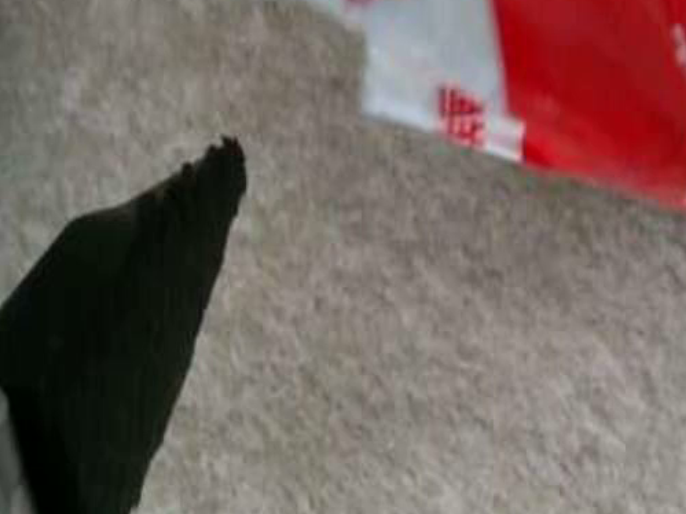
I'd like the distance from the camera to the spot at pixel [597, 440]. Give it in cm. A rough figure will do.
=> 14
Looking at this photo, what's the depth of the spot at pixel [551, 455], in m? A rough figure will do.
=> 0.15
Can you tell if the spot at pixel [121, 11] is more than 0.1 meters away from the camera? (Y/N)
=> Y
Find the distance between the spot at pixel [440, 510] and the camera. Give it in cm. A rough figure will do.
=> 17
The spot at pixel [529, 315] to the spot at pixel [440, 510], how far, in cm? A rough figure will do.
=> 5
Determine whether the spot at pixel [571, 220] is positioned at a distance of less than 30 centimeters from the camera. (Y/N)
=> Y
